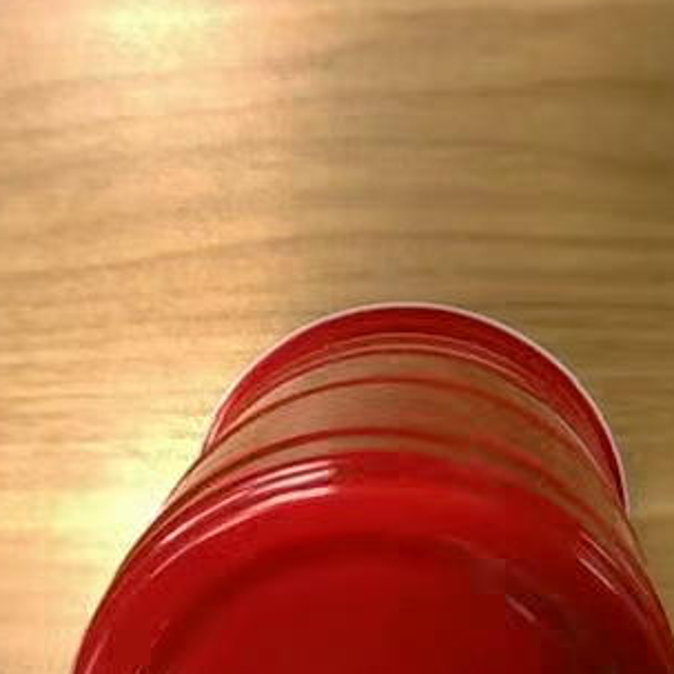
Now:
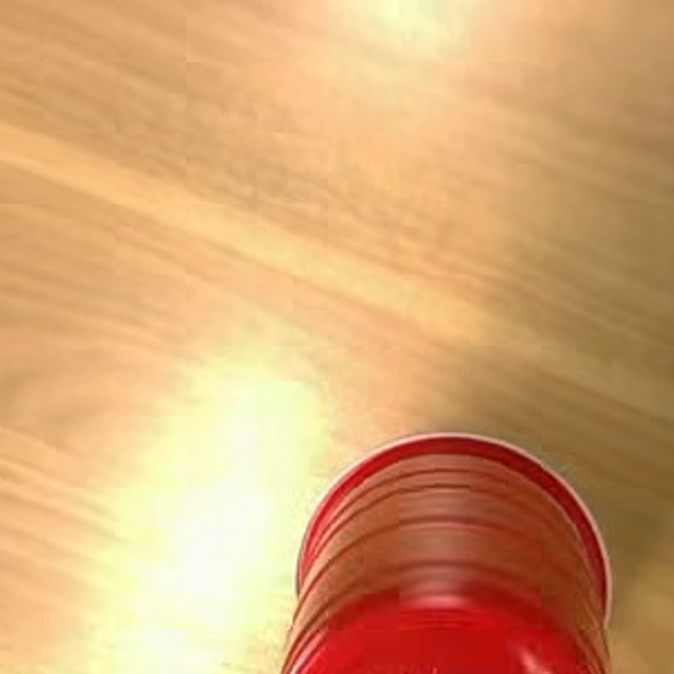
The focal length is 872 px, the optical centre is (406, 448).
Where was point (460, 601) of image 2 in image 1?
moved
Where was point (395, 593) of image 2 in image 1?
moved
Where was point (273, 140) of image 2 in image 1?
out of view
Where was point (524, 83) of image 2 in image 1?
out of view
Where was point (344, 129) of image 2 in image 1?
out of view
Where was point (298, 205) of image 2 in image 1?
out of view
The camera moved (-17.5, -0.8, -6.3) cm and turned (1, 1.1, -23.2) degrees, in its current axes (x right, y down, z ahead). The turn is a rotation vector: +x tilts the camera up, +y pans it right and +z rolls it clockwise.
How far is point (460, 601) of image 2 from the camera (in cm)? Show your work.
Match in image 1: it moved, so can't triangulate
Estimated depth ≈ 15.3 cm
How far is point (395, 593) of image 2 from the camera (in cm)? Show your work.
Match in image 1: it moved, so can't triangulate
Estimated depth ≈ 15.7 cm
